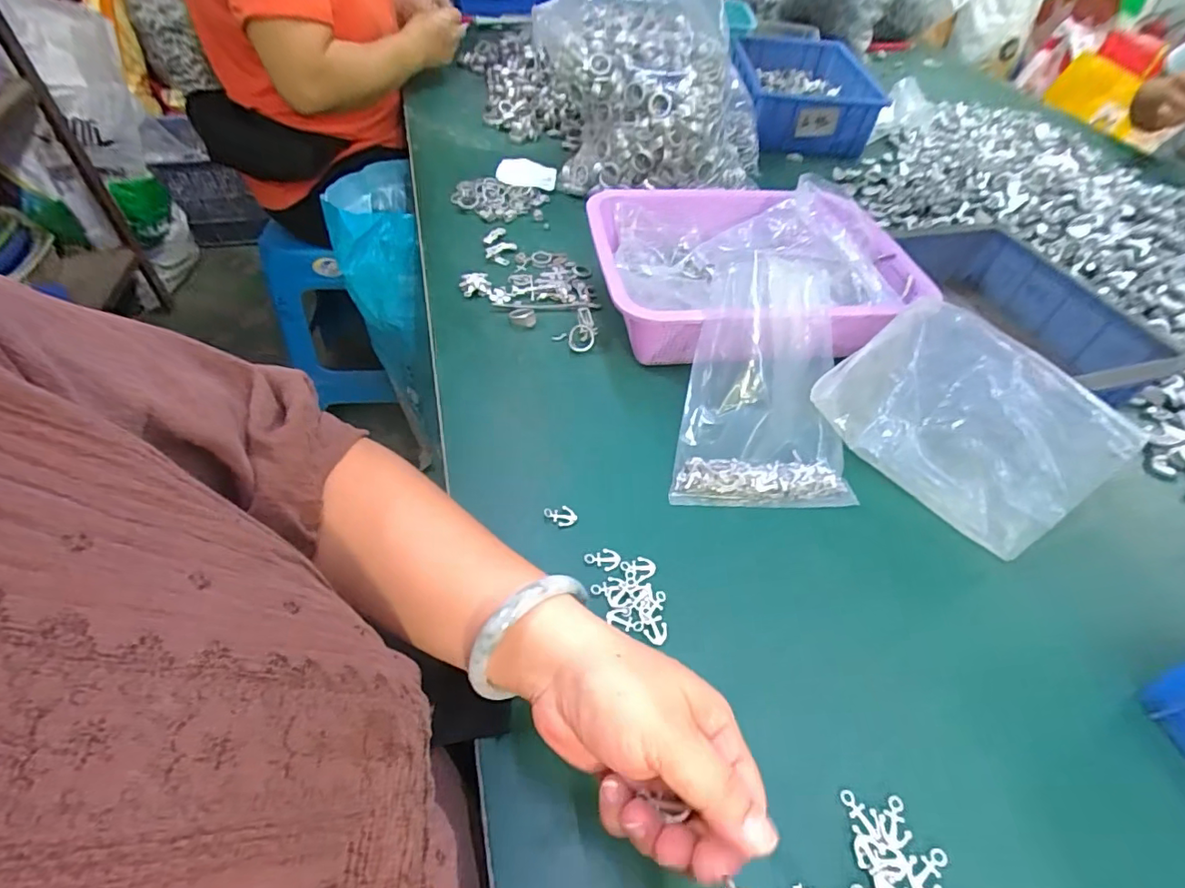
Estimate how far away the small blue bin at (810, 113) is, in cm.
95.4
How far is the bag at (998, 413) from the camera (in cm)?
40.9
